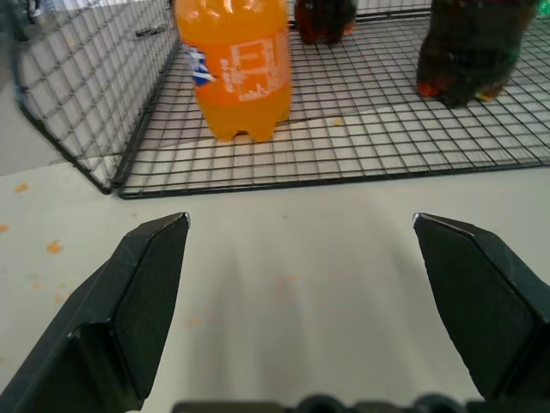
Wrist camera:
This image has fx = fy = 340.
Q1. Measure how far the orange bottle at pixel <236, 64> and the spot at <506, 317> are from each other. Answer in meters. Answer in JSON.
A1. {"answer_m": 0.161}

Q2. what depth is the spot at <465, 148> at
Answer in meters. Answer in JSON.
A2. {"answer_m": 0.201}

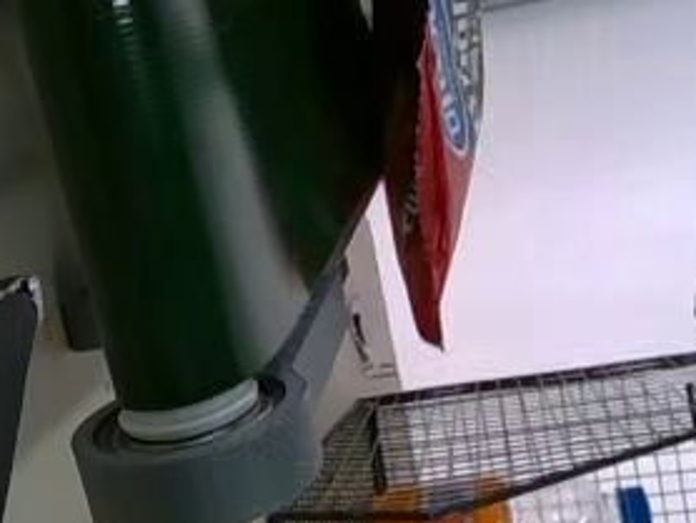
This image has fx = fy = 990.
Q3. Measure how far the spot at <199, 218> and the spot at <366, 351> are from each other. Answer in meters. Answer in JSON.
A3. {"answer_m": 0.431}

Q4. what depth is the spot at <98, 148> at
Answer in meters. Answer in JSON.
A4. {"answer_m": 0.140}

